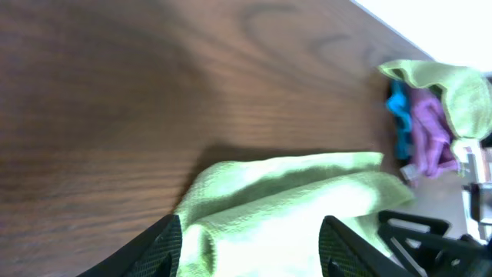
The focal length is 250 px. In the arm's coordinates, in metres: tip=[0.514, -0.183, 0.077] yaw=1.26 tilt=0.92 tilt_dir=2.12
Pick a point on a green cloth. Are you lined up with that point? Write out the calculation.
Green cloth: at (255, 206)
Spot straight below the gripper: (158, 210)
Offset right in the picture ≈ 0.059 m
Offset up in the picture ≈ 0.002 m
Picture right, in the arm's axes = (cos(yaw), sin(yaw)) = (cos(1.26), sin(1.26)) = (0.306, 0.952)
Picture up, in the arm's axes = (-sin(yaw), cos(yaw)) = (-0.952, 0.306)
Move = offset right × picture right + offset up × picture up = 0.059 × (0.306, 0.952) + 0.002 × (-0.952, 0.306) = (0.016, 0.057) m
Goal = tip + move = (0.514, -0.183) + (0.016, 0.057) = (0.530, -0.126) m
Length of the move = √(0.016² + 0.057²) = 0.059 m
Lined up (within 0.02 m)? 0.059 ≥ 0.02, so no
